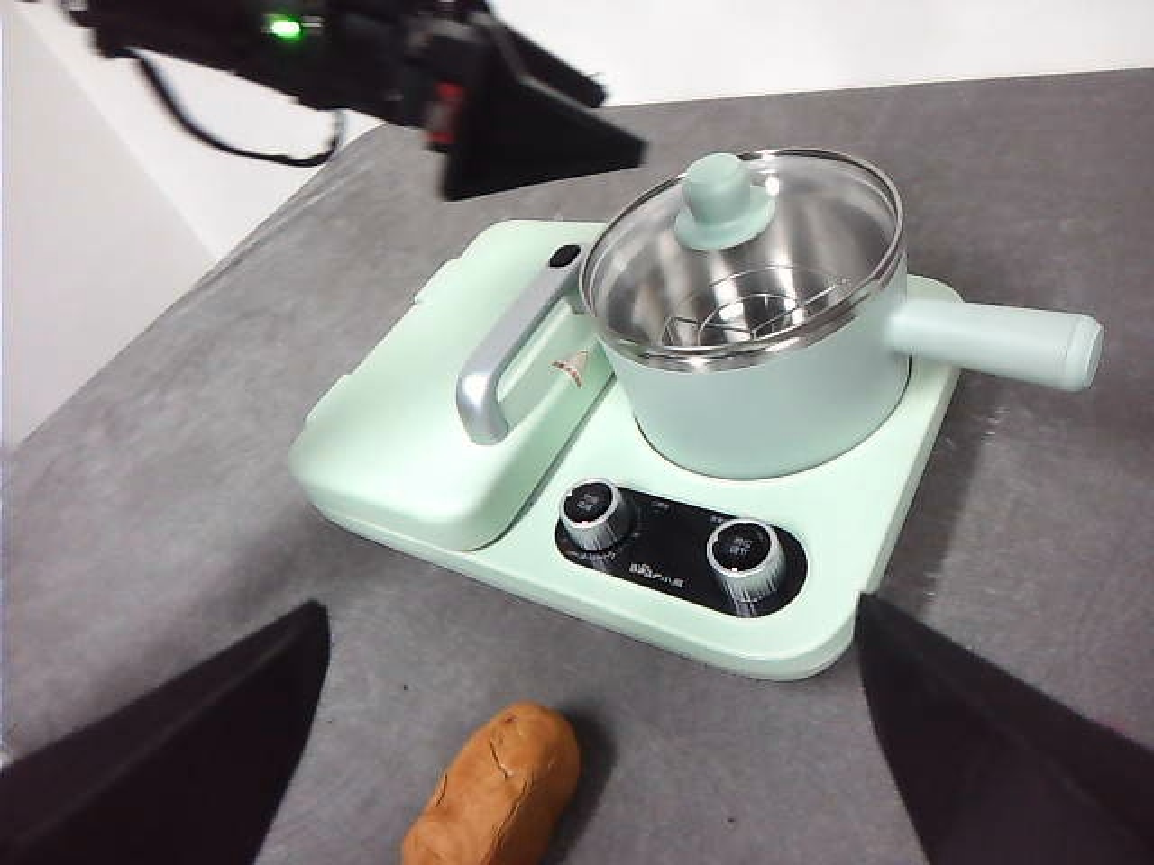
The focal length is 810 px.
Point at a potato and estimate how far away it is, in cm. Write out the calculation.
Pixel: (494, 786)
Endpoints: (448, 767), (554, 833)
Size in pixels = sqrt((554 - 448)^2 + (833 - 767)^2) = 125 px
Physical size ≈ 5.8 cm
Distance from the camera = focal length * physical size / size in pixels = 810 * 5.8 / 125 = 37.6 cm
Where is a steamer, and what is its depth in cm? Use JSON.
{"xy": [767, 388], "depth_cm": 36.4}
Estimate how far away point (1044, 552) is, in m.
0.395
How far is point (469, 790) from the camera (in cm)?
35.7
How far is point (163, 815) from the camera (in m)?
0.083
